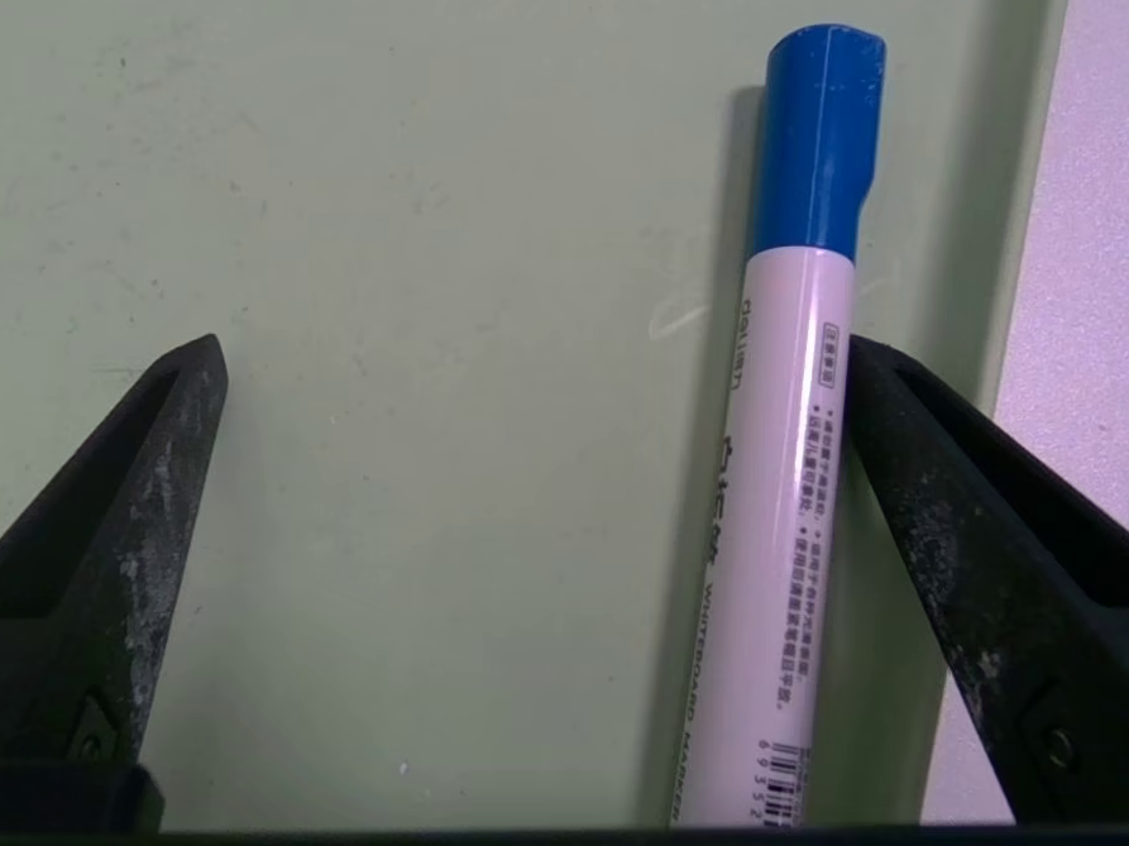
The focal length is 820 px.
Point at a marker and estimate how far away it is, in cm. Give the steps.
Pixel: (759, 639)
Edges: (727, 421), (841, 436)
Span in pixels = √((841 - 727)² + (436 - 421)²) = 115 px
Actual span ≈ 1.5 cm
Distance from the camera = focal length × actual span / span in pixels = 820 × 1.5 / 115 = 10.7 cm
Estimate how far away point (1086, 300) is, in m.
0.122
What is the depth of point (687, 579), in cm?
12.0
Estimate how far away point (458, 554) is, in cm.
12.4
